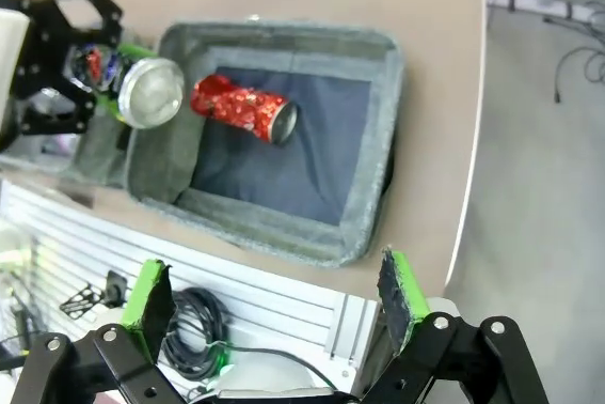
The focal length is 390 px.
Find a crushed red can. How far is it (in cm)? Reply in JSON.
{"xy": [261, 113], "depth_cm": 40.8}
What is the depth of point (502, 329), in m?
0.090
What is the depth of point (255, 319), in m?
0.589
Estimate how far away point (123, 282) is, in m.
0.720
